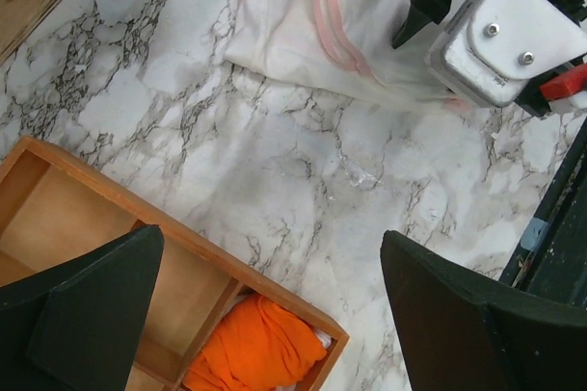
Input: By how much, and which way, is the cloth @ (260, 350) off to the side of the gripper?
Output: left: 1.0 cm
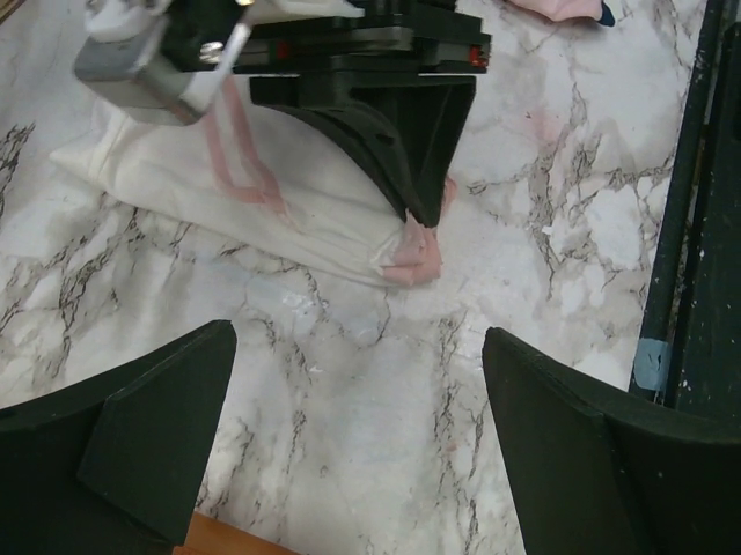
Input: By how much, and which way, is the cream white garment @ (248, 174) off to the side of the gripper?
[A] left: 6.7 cm [B] right: 6.7 cm
Output: A
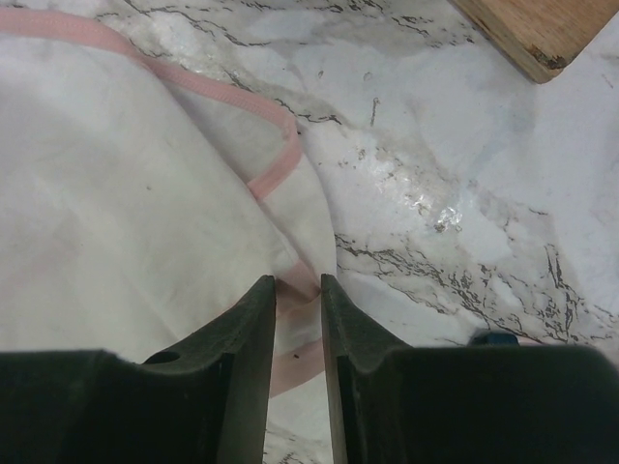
Input: By how much, and which way, is the cloth @ (160, 186) off to the side of the gripper?
[A] left: 5.5 cm [B] right: 5.5 cm
Output: A
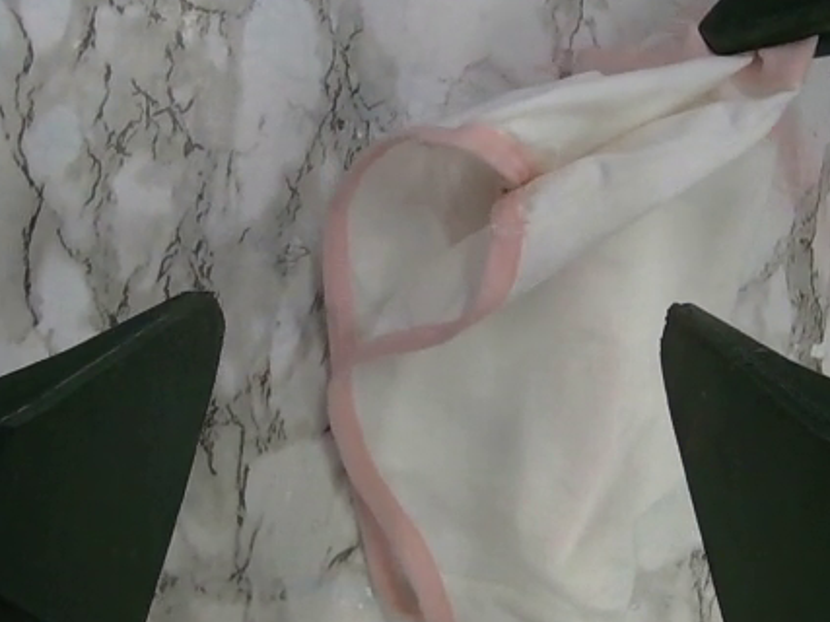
Input: By how much, and which way, is the cloth @ (514, 243) off to the side of the gripper?
Output: right: 1.8 cm
